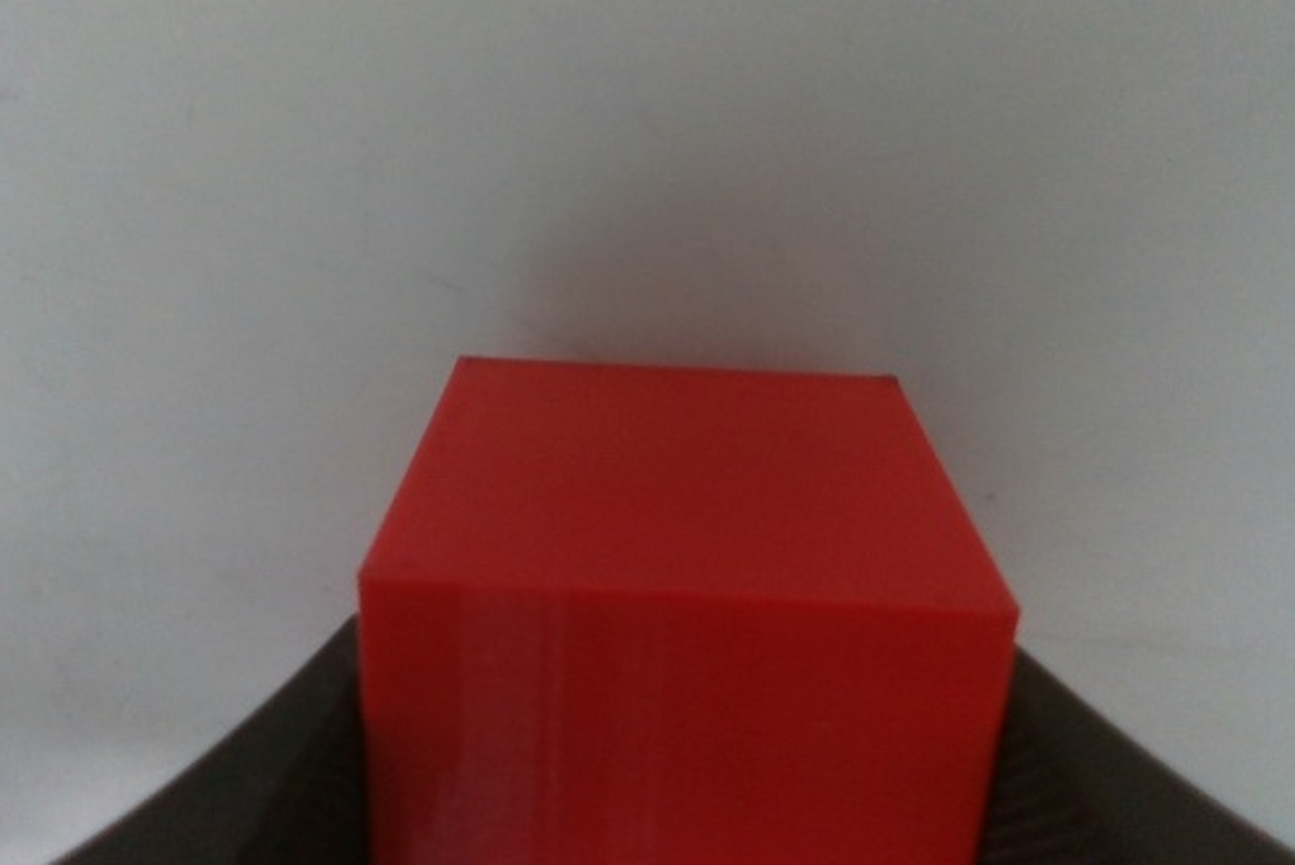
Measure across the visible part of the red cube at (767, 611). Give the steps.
True size: about 5.2 cm
Endpoints: (361, 611), (1016, 611)
Size in the image = 1016 - 361 = 655 px
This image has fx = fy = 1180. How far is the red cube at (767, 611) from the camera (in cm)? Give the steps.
Depth = focal length * true size / size in the image = 1180 * 5.2 / 655 = 9.4 cm
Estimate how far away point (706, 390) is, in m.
0.14
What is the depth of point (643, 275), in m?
0.15
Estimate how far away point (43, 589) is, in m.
0.17
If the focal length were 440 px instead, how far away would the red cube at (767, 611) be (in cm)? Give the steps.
Depth = focal length * true size / size in the image = 440 * 5.2 / 655 = 3.5 cm
